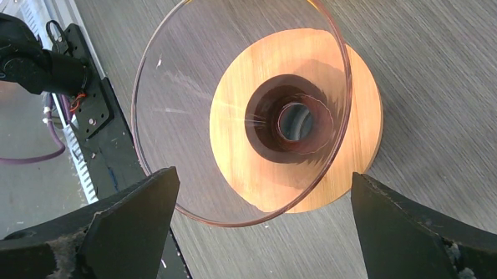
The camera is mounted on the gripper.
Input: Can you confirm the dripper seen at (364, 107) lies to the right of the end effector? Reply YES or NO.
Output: YES
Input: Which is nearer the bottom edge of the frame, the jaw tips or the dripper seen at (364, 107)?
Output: the jaw tips
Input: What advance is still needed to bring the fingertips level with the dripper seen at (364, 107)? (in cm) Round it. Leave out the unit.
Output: 6
